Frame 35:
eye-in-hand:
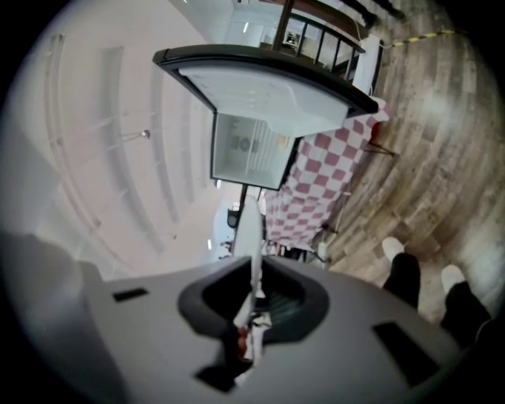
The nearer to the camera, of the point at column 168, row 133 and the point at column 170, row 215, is the point at column 168, row 133.
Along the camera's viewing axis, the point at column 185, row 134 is 11.8 ft out.
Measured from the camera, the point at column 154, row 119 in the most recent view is 7.1 ft away.
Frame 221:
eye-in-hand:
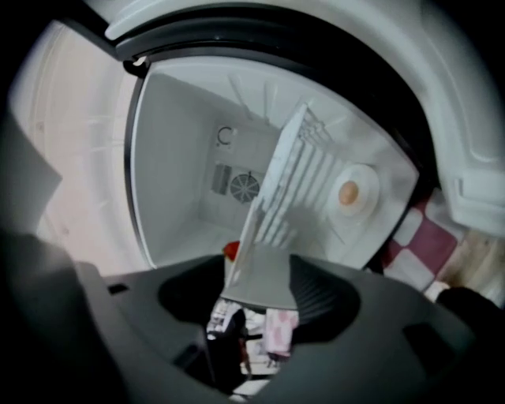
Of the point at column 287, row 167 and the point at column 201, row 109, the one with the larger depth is the point at column 287, row 167.
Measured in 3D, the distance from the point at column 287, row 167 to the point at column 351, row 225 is 0.7 ft.
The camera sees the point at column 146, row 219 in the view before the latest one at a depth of 8.5 ft.
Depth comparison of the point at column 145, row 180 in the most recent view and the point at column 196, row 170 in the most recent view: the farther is the point at column 196, row 170 in the most recent view.
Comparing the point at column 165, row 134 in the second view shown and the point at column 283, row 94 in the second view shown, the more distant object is the point at column 165, row 134 in the second view shown.
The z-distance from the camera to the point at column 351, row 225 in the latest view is 0.7 ft.
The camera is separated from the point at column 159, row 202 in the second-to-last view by 10.2 ft.
